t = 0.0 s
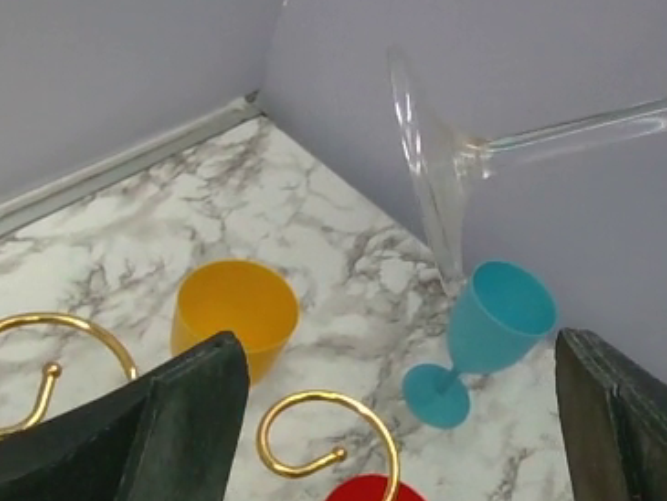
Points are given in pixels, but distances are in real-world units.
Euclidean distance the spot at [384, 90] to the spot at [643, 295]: 38.7 centimeters.
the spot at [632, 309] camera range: 78.6 centimeters.
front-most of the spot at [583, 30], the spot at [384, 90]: The spot at [583, 30].
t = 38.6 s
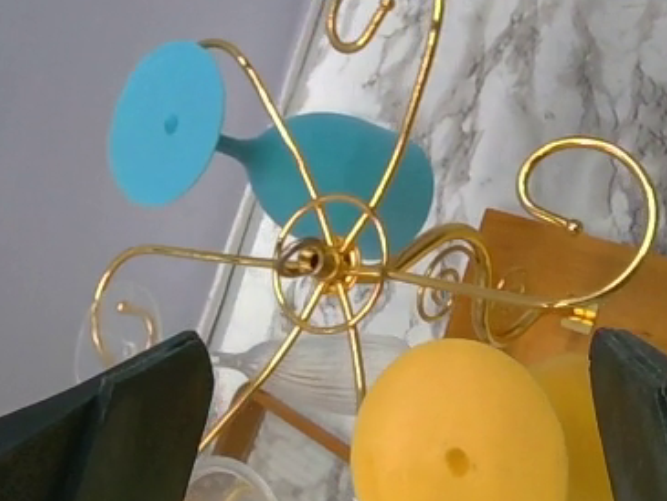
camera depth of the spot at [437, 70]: 66.8 centimeters.
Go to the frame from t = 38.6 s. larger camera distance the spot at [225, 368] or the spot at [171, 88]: The spot at [225, 368].
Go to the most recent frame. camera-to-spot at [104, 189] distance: 69.2 centimeters.
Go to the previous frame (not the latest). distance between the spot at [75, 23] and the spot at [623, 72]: 50.6 centimeters.
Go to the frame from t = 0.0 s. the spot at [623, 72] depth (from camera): 67.6 centimeters.
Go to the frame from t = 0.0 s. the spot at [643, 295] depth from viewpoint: 77.0 centimeters.
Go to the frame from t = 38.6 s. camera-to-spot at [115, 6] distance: 65.4 centimeters.
